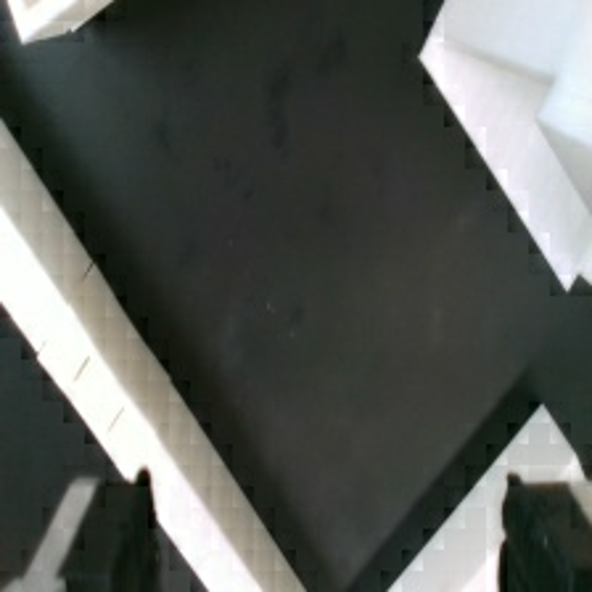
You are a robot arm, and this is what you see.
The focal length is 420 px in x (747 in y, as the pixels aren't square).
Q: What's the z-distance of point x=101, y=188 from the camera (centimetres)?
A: 20.3 centimetres
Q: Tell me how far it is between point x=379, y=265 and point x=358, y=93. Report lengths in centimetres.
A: 5.2 centimetres
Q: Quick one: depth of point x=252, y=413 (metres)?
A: 0.235 metres
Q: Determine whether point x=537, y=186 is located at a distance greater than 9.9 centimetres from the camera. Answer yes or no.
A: Yes
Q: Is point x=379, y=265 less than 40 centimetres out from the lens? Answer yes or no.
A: Yes
